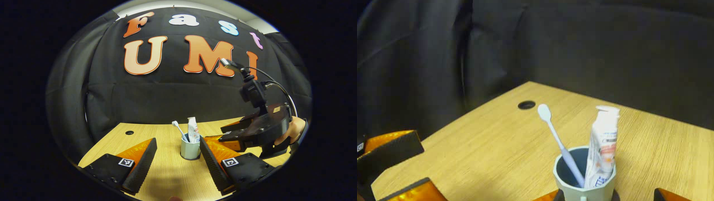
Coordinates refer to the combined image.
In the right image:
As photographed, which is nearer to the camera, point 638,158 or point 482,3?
point 638,158

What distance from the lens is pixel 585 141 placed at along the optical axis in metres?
0.396

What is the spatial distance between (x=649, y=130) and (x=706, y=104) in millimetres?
162

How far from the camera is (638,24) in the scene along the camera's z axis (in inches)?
12.27

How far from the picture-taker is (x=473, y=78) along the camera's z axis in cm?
78.8

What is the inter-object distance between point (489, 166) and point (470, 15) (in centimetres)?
62.8

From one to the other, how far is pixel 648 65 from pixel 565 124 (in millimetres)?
263

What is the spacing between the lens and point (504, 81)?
778 millimetres

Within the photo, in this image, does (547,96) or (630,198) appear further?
(547,96)

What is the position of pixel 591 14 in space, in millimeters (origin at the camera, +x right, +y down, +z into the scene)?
(112, -233, 380)

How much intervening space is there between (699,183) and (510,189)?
36.0 cm

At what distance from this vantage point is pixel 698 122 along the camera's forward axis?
310 mm

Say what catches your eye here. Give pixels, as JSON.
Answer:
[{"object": "cup", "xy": [585, 195]}]

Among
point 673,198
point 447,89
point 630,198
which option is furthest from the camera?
point 447,89

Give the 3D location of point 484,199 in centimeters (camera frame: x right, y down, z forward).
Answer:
(-11.2, 19.5, 29.2)

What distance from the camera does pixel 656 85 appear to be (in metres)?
0.354

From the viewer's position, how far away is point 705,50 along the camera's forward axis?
0.229m

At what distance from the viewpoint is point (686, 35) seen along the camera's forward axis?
0.804 feet
